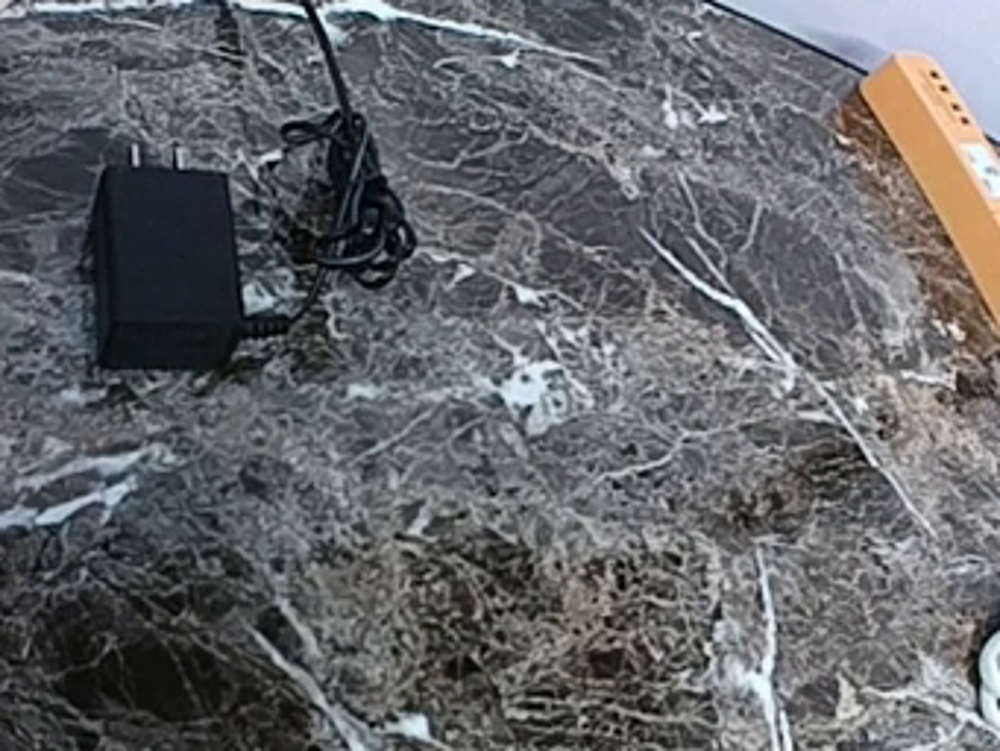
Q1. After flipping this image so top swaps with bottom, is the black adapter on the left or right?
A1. left

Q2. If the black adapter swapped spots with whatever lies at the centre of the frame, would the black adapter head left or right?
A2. right

